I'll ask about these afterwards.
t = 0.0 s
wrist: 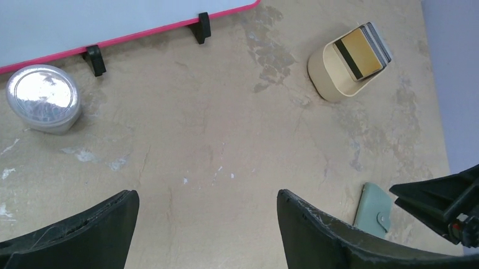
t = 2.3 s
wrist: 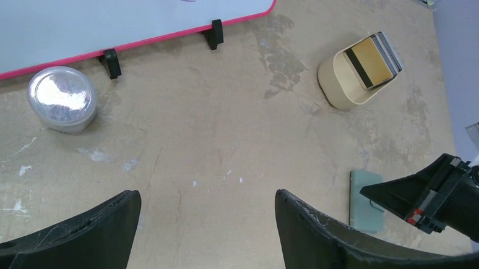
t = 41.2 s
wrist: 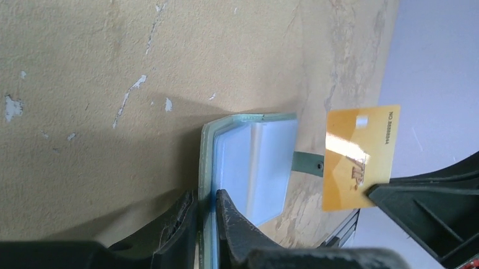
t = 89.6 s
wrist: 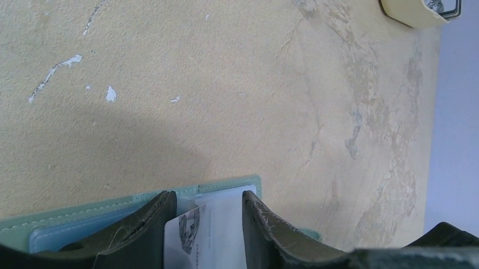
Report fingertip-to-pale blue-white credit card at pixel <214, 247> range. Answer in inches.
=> 1.7 in
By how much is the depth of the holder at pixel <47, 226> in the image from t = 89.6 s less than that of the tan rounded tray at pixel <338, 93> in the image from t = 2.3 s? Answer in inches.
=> 13.5 in
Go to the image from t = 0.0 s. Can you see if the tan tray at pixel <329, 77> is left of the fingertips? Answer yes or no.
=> no
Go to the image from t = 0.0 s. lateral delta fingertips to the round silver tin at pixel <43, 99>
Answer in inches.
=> left by 6.2 in
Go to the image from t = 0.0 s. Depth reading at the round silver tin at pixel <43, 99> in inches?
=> 9.7 in
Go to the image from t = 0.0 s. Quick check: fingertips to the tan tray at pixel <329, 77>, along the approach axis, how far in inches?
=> 12.3 in
